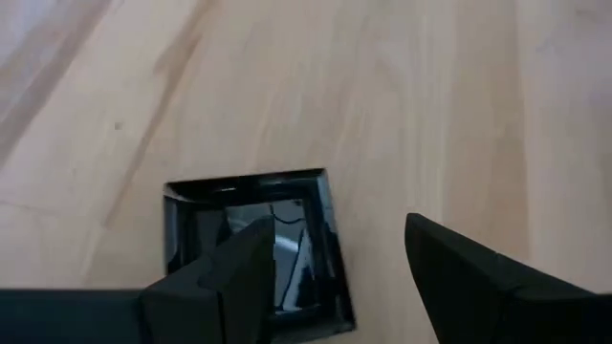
1. How far away does the surface at <302, 125> sit from the point where this was shot?
5.9 inches.
2. Determine whether the surface at <273, 322> is positioned farther from the camera than the surface at <416, 105>.
No.
3. Could you estimate how far the surface at <478, 111> is from the camera?
6.9 inches.
4. What distance separates the surface at <313, 271> from the camera?
4.4 inches.
5. If you measured straight from the surface at <478, 111> to the surface at <335, 64> with a ruler, what would you get?
3.4 inches.
6. Does the surface at <224, 50> sit beyond the 3 inches mark from the camera?
Yes.
7. Let me know the depth of the surface at <335, 64>.
6.6 inches.
